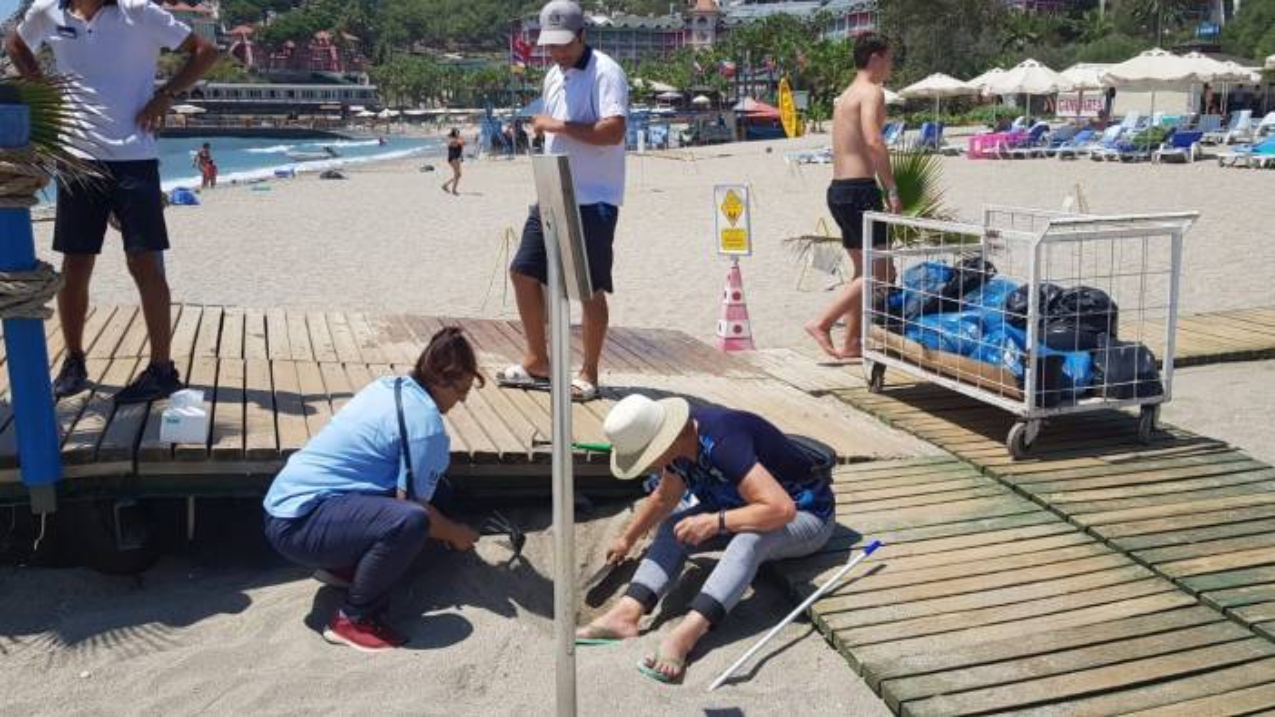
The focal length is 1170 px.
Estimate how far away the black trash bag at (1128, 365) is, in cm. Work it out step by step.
Edge pixels: (1095, 369), (1159, 369)
Physical size ≈ 28.3 cm
Apparent size = 1159 − 1095 = 64 px
Depth = focal length × physical size / apparent size = 1170 × 28.3 / 64 = 517.4 cm
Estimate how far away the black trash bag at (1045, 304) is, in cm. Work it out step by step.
Edge pixels: (1006, 318), (1062, 287)
Physical size ≈ 28.9 cm
Apparent size = √((1062 − 1006)² + (318 − 287)²) = 64 px
Depth = focal length × physical size / apparent size = 1170 × 28.9 / 64 = 528.3 cm
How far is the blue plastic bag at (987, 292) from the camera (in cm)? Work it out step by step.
Edge pixels: (962, 308), (1019, 284)
Physical size ≈ 29.2 cm
Apparent size = √((1019 − 962)² + (308 − 284)²) = 62 px
Depth = focal length × physical size / apparent size = 1170 × 29.2 / 62 = 551.0 cm
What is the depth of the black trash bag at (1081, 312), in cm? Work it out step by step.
Edge pixels: (1043, 315), (1119, 315)
Physical size ≈ 34.4 cm
Apparent size = 1119 − 1043 = 76 px
Depth = focal length × physical size / apparent size = 1170 × 34.4 / 76 = 529.6 cm
